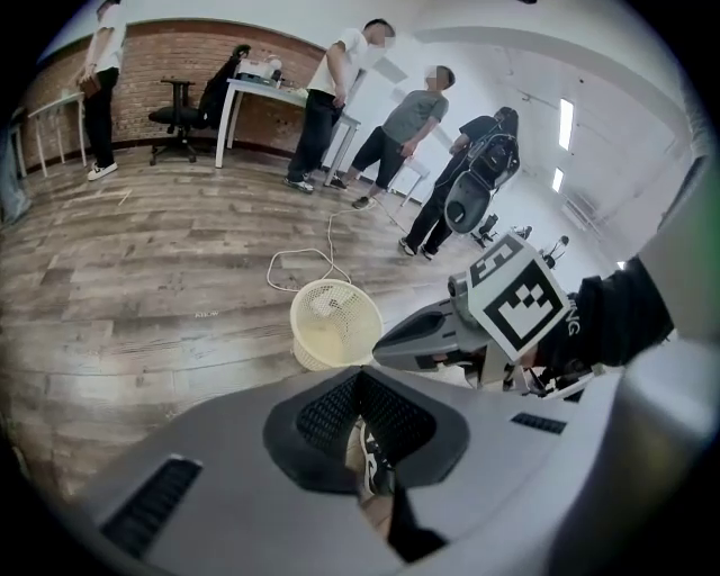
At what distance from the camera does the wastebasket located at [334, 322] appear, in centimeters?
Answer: 67.6 cm
